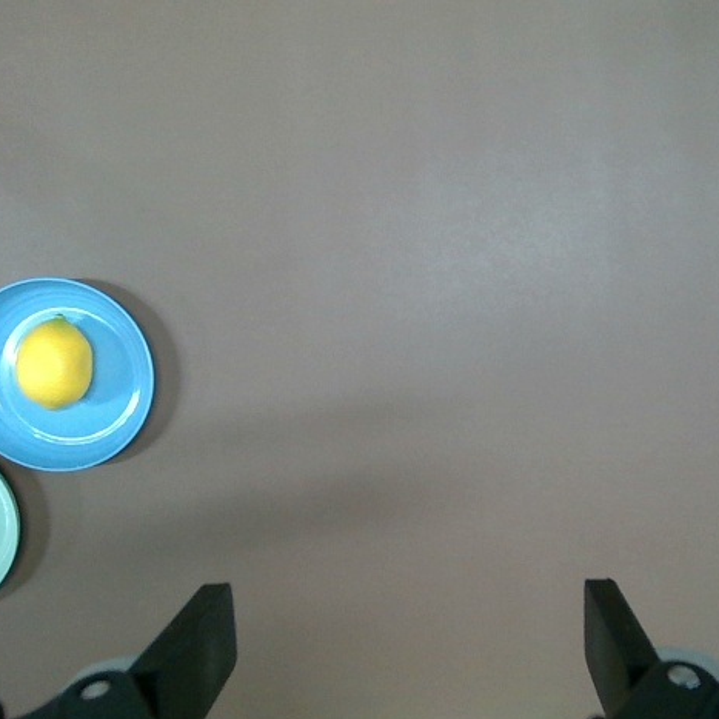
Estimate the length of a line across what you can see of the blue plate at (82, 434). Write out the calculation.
True span ≈ 19.6 cm
Edge pixels: (53, 279), (53, 470)
Apparent span = 470 - 279 = 191 px
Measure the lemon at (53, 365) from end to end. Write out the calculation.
True span ≈ 7.6 cm
Edge pixels: (25, 394), (84, 336)
Apparent span = √((84 - 25)² + (394 - 336)²) = 83 px
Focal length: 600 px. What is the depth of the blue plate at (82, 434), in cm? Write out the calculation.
Distance = focal length · true span / apparent span = 600 · 19.6 / 191 = 61.6 cm
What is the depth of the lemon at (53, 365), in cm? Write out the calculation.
Distance = focal length · true span / apparent span = 600 · 7.6 / 83 = 54.9 cm
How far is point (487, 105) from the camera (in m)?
0.607
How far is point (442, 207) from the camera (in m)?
0.617
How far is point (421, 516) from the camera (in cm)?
65.2
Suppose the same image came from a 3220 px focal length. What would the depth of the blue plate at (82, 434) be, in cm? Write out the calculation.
Distance = focal length · true span / apparent span = 3220 · 19.6 / 191 = 330.4 cm
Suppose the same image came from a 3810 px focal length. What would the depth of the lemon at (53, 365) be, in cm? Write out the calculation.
Distance = focal length · true span / apparent span = 3810 · 7.6 / 83 = 348.9 cm
